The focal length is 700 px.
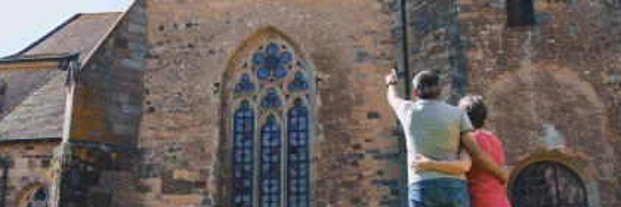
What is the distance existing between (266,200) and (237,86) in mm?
2280

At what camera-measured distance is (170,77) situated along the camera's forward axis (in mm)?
13267

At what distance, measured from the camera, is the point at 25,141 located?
1513 cm

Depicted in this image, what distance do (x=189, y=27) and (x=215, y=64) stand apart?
3.17ft

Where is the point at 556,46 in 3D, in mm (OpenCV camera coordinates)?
(3881, -899, 11135)

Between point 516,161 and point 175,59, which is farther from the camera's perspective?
point 175,59

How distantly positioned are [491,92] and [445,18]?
1568 millimetres

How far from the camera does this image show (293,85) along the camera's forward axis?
43.0 feet

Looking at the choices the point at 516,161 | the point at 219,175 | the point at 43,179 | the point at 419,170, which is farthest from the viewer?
the point at 43,179

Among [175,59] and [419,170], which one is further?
[175,59]

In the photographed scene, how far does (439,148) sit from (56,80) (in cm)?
1533

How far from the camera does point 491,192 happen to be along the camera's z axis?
4.55 meters

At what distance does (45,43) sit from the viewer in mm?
21799

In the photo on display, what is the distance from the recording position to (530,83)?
10901 millimetres

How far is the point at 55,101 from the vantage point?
16658 mm

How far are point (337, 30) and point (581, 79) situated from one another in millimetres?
4375

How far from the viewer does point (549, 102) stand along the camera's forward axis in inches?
426

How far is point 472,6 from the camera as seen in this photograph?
1142cm

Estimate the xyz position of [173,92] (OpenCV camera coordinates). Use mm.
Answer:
(-2581, -209, 13145)

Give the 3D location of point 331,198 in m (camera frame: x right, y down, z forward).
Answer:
(0.37, 1.64, 12.10)

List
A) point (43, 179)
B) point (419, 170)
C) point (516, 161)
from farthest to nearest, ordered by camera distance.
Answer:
point (43, 179) > point (516, 161) > point (419, 170)

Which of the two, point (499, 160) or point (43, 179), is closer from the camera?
point (499, 160)

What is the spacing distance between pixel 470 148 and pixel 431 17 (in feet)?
25.5
